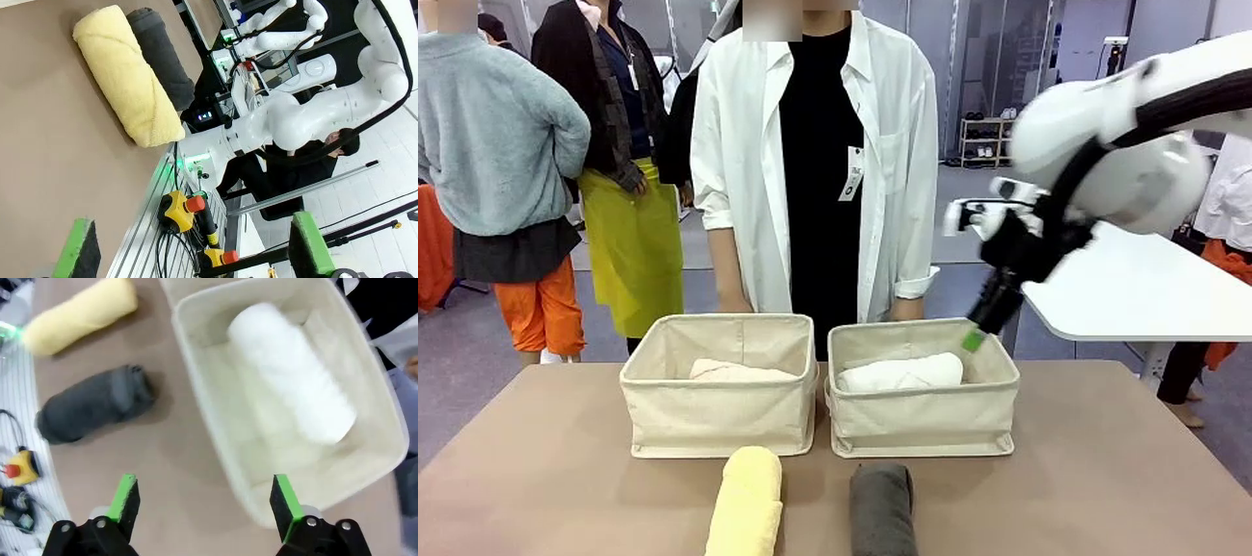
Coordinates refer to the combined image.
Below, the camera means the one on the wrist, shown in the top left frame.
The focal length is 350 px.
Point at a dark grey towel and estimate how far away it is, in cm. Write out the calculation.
Position in the image: (162, 56)
Edges: (140, 10), (187, 107)
Size in the image = √((187 − 140)² + (107 − 10)²) = 108 px
Real size ≈ 20.6 cm
Depth = focal length × real size / size in the image = 350 × 20.6 / 108 = 66.8 cm
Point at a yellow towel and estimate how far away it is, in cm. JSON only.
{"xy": [127, 74], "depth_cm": 47.2}
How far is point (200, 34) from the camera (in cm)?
200.1
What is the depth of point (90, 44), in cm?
45.4
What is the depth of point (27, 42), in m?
0.37
